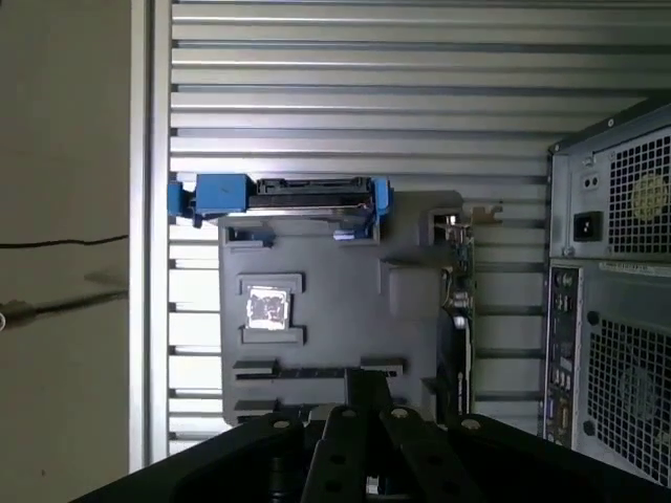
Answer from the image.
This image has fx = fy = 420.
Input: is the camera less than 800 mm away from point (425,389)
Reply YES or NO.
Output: YES
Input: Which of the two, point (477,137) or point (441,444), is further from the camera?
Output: point (477,137)
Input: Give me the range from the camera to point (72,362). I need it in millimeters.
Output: 1192 mm
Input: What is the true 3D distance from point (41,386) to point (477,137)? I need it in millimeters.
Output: 1378 mm
